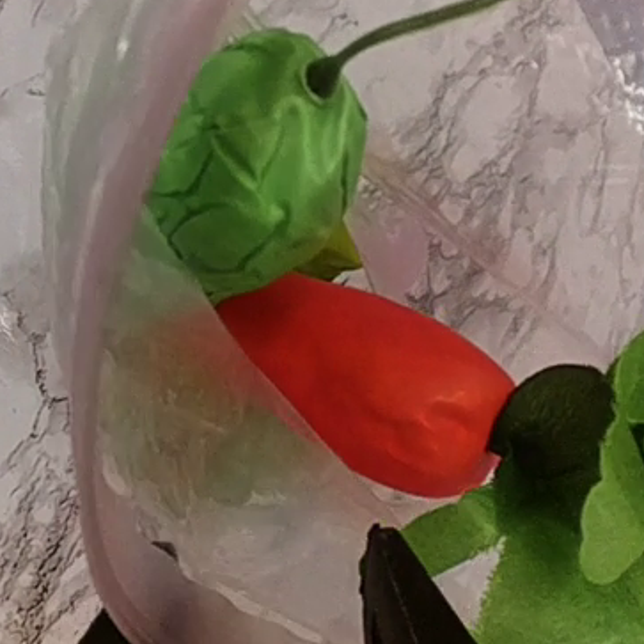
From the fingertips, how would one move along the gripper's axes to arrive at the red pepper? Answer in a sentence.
In the tool frame, the red pepper is offset from the fingertips by 0.030m right, 0.001m up and 0.047m forward.
